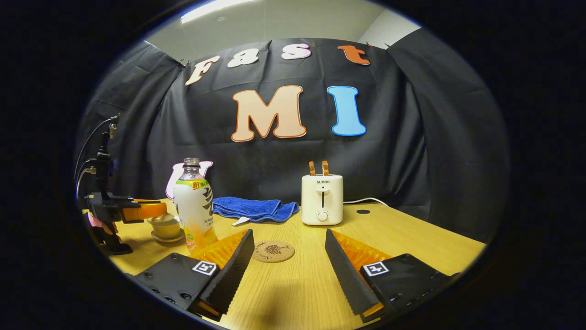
To make 'the white toaster @ 322,187 is ___ the camera than the bottle @ 192,190' false, which would you put in the blank, closer to or farther from? -> closer to
In the camera's image, would moving the white toaster @ 322,187 straight to the left head it toward the bottle @ 192,190? -> yes
If you ran a tape measure from the lens to each object, which of the bottle @ 192,190 or the white toaster @ 322,187 would give the smaller reading? -> the bottle
If the two vertical halves of the frame changed places, would the bottle @ 192,190 be found to the right of the centre line? -> yes
